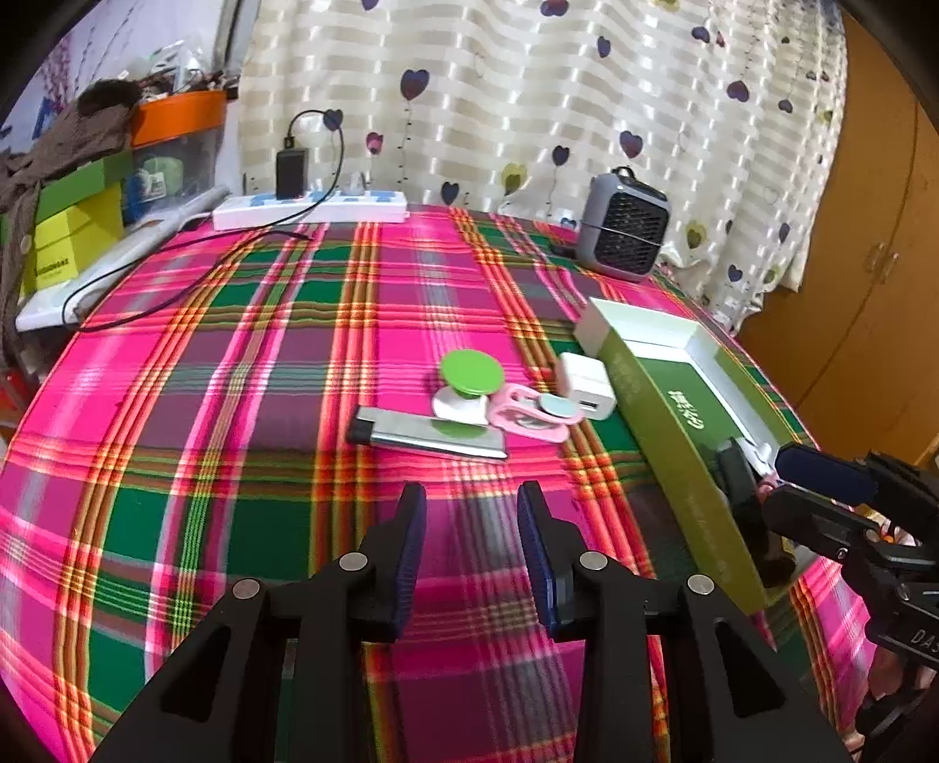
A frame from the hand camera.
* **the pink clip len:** 4.5 cm
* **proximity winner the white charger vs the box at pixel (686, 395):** The white charger
